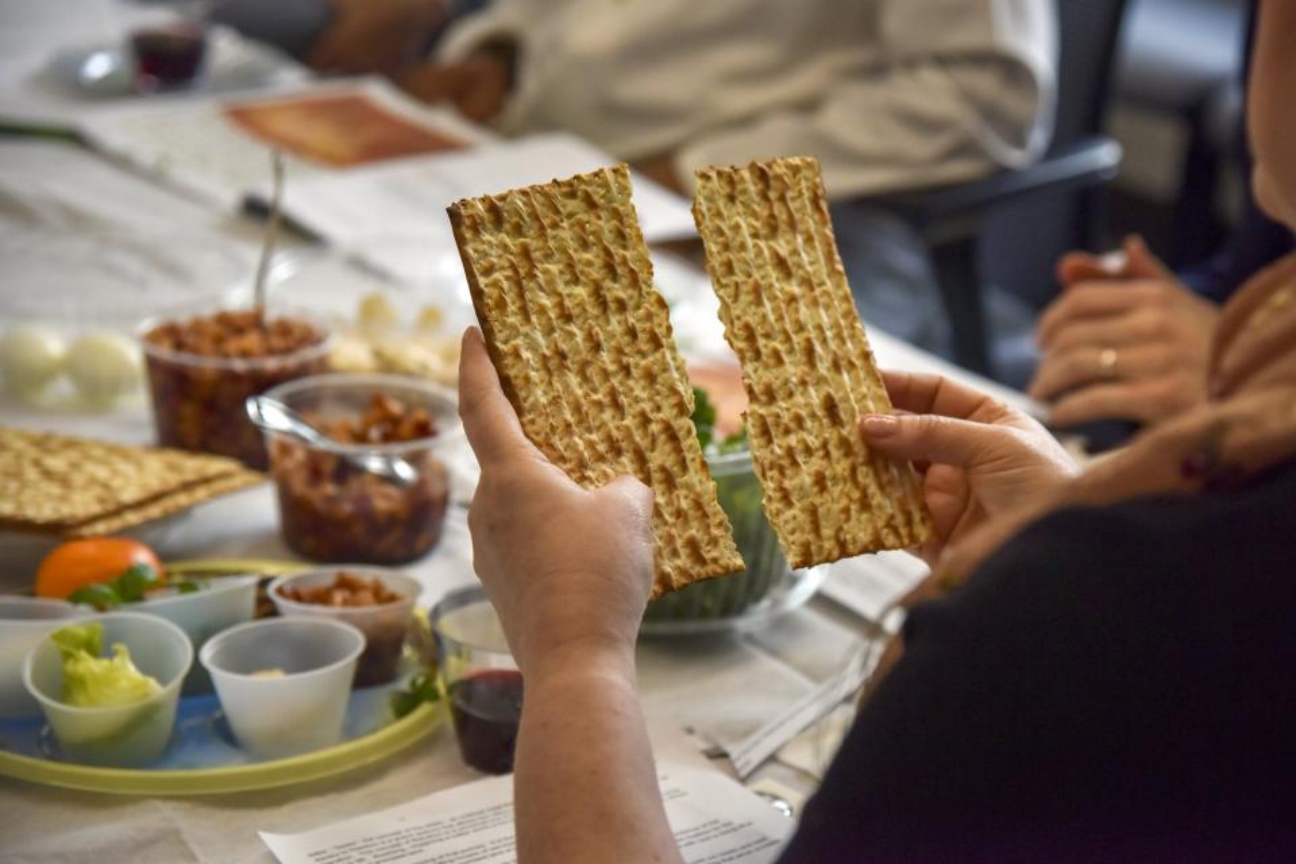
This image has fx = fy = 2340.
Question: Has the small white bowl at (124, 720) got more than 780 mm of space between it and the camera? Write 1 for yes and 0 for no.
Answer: 1

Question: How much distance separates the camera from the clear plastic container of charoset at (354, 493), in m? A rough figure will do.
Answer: 1.22 m

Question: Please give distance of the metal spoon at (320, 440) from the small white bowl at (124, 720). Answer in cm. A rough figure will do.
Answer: 21 cm

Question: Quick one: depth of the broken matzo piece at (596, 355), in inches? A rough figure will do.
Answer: 39 in

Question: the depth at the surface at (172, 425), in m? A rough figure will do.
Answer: 1.31 m

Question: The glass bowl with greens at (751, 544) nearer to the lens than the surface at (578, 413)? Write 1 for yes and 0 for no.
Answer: 0

